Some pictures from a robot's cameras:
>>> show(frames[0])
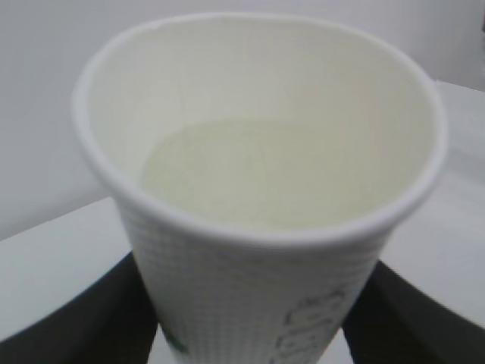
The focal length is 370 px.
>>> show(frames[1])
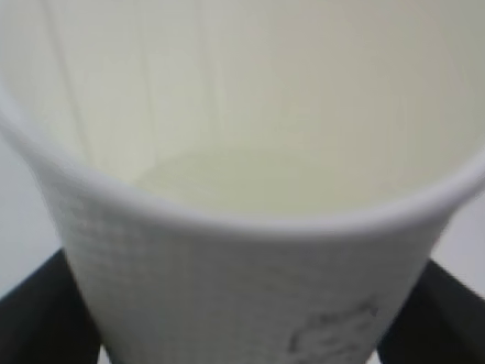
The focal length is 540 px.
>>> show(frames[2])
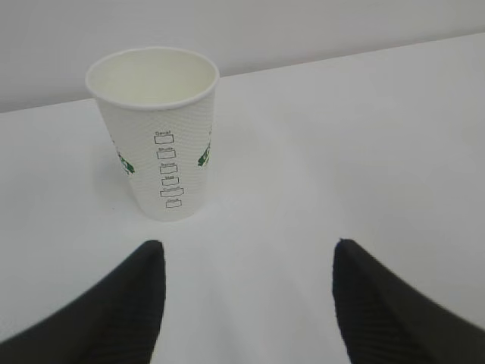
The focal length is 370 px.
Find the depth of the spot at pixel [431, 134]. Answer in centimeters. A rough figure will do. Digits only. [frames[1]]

10

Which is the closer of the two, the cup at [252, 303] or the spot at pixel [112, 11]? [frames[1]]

cup at [252, 303]

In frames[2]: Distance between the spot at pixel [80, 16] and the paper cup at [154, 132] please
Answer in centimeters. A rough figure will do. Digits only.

26

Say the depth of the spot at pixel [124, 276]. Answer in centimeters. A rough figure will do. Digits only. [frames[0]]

9

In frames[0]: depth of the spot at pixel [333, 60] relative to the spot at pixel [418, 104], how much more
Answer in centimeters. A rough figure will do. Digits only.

2

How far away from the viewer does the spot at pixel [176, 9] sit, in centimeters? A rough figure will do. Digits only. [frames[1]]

11

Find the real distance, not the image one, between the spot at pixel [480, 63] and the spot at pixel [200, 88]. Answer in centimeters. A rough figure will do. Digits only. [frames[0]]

86

